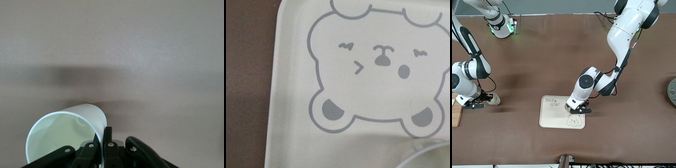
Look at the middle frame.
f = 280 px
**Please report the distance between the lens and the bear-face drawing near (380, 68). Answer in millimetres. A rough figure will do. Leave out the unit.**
196

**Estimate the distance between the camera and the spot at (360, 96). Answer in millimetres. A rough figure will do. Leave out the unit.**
195

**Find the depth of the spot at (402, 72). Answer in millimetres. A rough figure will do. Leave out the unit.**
194

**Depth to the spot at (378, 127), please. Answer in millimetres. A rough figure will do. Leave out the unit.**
193

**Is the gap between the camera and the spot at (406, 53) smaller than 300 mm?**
Yes.

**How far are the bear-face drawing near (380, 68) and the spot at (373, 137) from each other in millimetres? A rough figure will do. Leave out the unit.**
48

